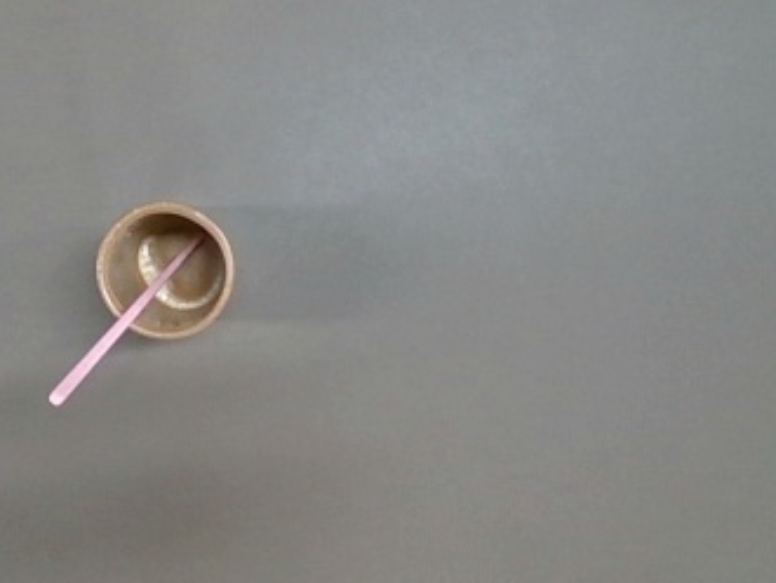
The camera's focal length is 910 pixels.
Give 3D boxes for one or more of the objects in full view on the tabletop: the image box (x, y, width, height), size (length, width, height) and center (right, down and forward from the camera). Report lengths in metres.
- brown cup: [96, 202, 139, 137], [0.088, 0.087, 0.059], [-0.151, -0.014, 0.615] m

